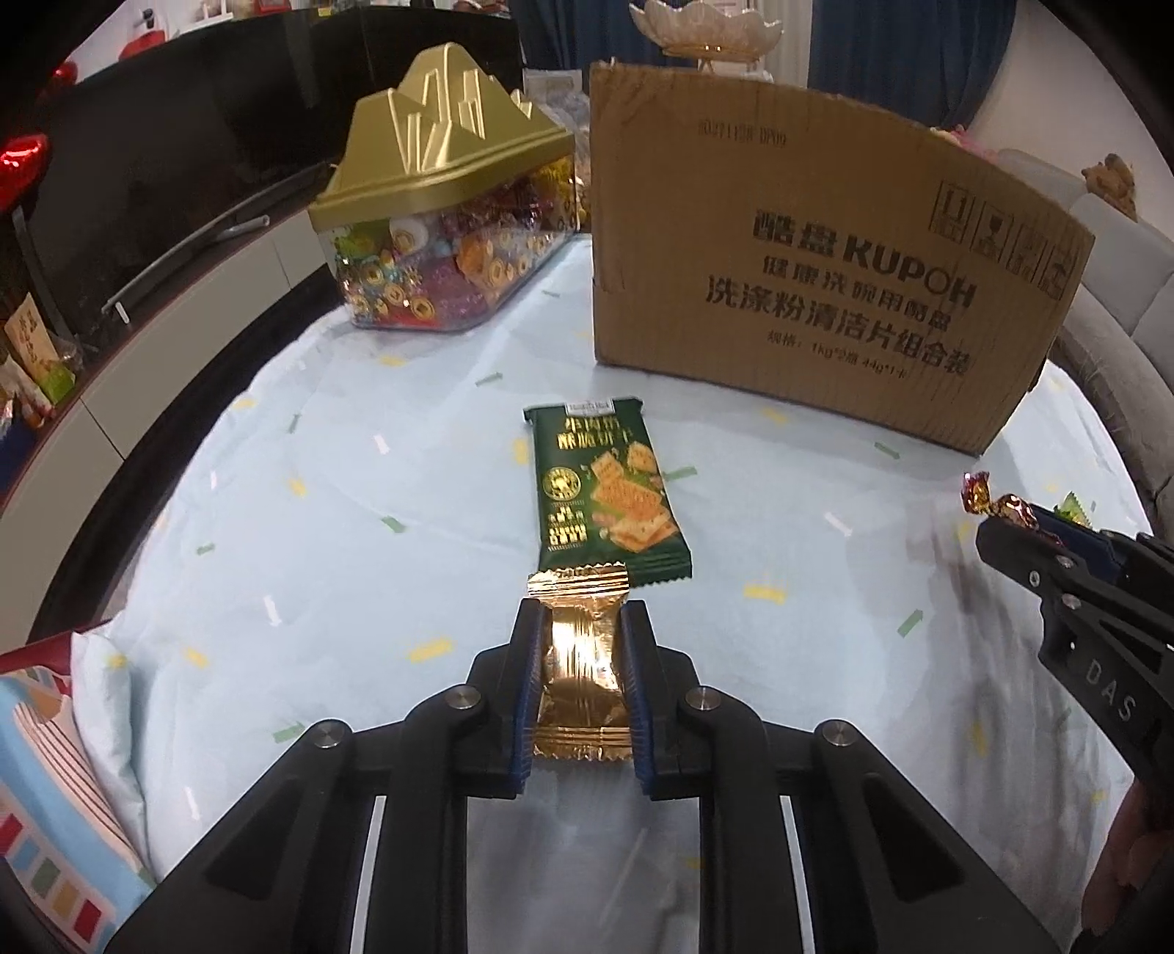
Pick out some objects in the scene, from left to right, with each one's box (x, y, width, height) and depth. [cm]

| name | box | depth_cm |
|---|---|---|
| plastic candy container | [309, 44, 268, 287] | 18.6 |
| green cracker packet | [525, 397, 167, 190] | 16.2 |

